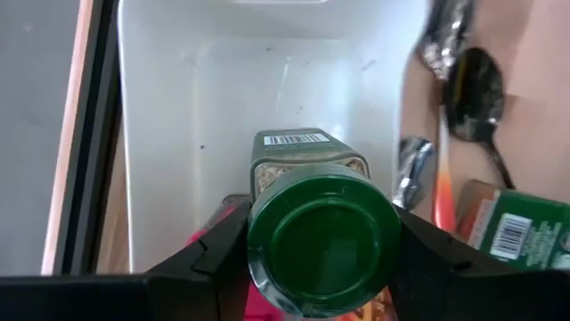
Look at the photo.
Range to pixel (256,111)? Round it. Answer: 21 centimetres
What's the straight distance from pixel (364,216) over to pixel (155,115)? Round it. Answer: 15 centimetres
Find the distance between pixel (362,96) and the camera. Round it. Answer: 21 centimetres
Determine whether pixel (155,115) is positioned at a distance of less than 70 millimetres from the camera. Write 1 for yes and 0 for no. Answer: 0
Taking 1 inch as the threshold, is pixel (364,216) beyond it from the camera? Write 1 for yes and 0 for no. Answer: 1
